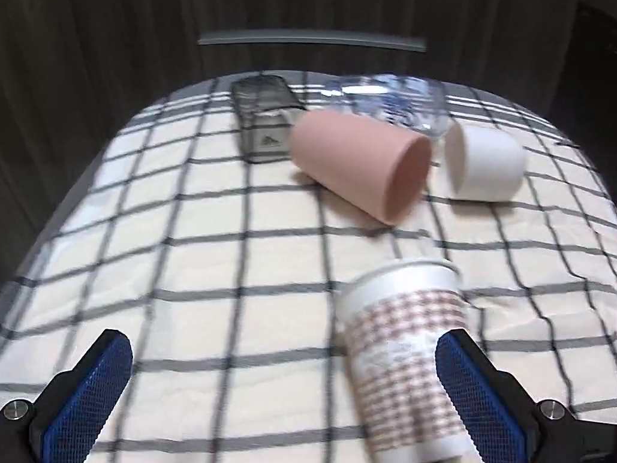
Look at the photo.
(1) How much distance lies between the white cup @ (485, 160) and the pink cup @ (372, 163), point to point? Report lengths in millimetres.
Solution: 100
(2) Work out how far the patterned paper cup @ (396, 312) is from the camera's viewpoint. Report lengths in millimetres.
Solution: 158
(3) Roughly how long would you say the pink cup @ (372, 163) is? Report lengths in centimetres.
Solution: 12
